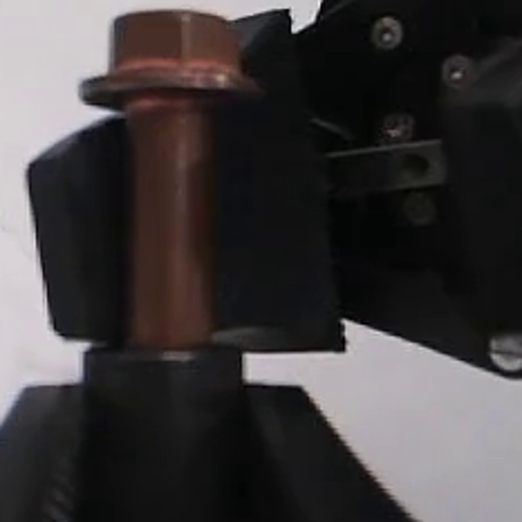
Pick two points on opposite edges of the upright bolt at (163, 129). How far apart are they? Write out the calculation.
Physical size: about 3.6 cm
Opposite edges: (128, 347), (182, 11)
Size in pixels = sqrt((182 - 128)^2 + (347 - 11)^2) = 340 px
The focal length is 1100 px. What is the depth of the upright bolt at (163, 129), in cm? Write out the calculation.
Distance = focal length * physical size / size in pixels = 1100 * 3.6 / 340 = 11.6 cm
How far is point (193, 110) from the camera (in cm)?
11.7
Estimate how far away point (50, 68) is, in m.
0.773
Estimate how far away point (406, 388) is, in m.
0.754
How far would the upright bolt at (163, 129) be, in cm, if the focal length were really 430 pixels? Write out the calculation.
Distance = focal length * physical size / size in pixels = 430 * 3.6 / 340 = 4.6 cm
